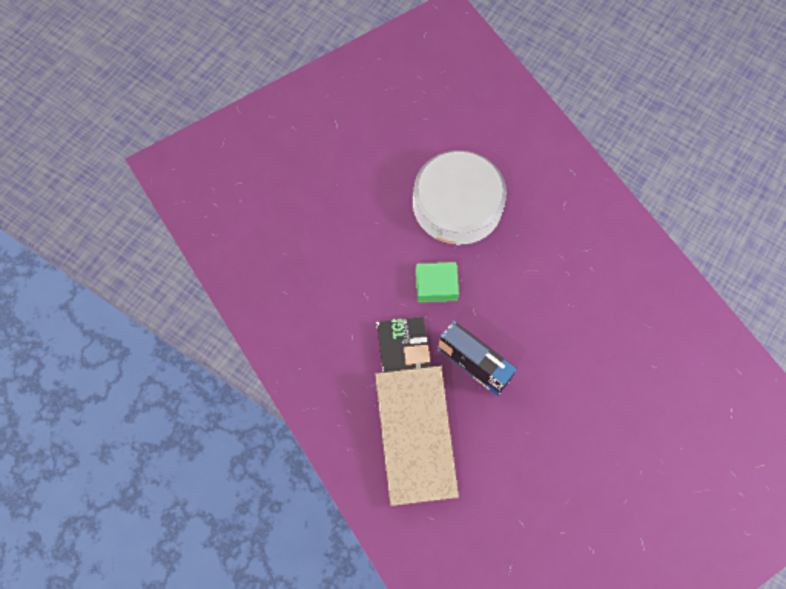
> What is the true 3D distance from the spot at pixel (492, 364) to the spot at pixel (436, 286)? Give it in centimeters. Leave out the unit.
9.4
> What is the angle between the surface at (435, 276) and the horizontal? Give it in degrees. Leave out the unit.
0
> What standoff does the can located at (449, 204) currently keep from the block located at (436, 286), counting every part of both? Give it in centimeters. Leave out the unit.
2.3
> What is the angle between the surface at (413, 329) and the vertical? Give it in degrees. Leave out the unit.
90
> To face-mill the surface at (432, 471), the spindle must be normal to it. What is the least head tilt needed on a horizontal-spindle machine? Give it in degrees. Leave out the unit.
82
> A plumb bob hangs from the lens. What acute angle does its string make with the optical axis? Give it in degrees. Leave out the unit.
21
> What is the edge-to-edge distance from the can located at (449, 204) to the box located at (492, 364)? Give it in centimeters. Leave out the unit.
8.8
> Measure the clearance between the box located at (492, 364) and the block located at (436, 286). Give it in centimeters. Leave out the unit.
3.3
